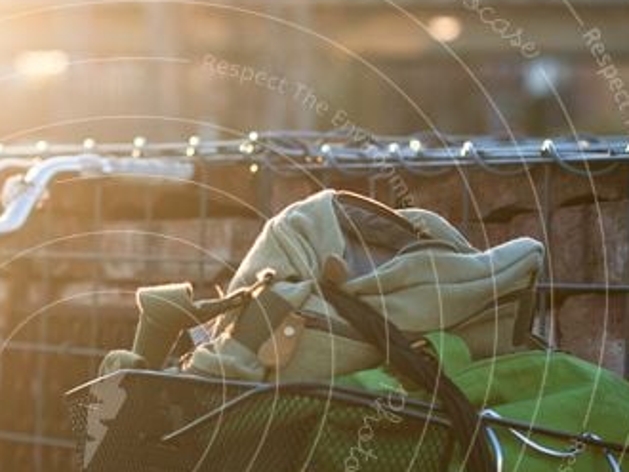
Tell me the distance from the viewpoint to the canvas bag at column 366, row 271. Give it in cm. Answer: Approximately 160 centimetres.
depth of the surface at column 281, row 276
Give it in cm. Answer: Approximately 156 centimetres.
Distance from camera to the surface at column 21, row 400 minus distance to the surface at column 366, row 421: what is it in cm? Answer: Approximately 73 centimetres.
Give me the range from the camera to the surface at column 279, row 440. Give it in cm. Answer: Approximately 153 centimetres.
